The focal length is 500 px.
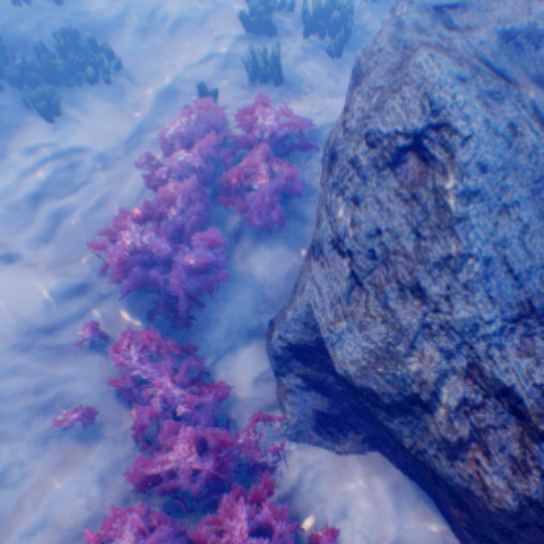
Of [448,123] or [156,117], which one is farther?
[156,117]

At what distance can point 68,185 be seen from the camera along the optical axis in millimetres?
10210

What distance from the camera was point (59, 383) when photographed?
722cm

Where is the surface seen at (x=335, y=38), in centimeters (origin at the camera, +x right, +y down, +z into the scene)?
(155, -525, 1252)

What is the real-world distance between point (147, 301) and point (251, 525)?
415cm

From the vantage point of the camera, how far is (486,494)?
13.1 ft

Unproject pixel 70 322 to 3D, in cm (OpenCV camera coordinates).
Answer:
(-301, 83, 803)

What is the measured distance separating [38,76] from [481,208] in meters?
10.5

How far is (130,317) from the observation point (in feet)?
26.7

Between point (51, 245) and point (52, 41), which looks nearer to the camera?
point (51, 245)

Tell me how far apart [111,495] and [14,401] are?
1872 mm

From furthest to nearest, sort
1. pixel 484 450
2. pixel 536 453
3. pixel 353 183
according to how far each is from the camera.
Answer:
1. pixel 353 183
2. pixel 484 450
3. pixel 536 453

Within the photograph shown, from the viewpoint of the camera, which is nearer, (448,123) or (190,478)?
(448,123)

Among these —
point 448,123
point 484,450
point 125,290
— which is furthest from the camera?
point 125,290

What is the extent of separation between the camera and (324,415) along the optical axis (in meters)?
6.43

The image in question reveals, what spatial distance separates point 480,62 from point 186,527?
6340 millimetres

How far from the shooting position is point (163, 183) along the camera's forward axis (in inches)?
354

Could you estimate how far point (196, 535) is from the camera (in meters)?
5.31

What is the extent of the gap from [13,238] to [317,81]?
6753mm

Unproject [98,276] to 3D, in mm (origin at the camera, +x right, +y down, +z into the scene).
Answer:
(-2732, 154, 8592)

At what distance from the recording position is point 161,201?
8.61 m

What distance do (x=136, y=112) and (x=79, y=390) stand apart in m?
6.63

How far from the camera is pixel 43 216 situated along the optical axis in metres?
9.74
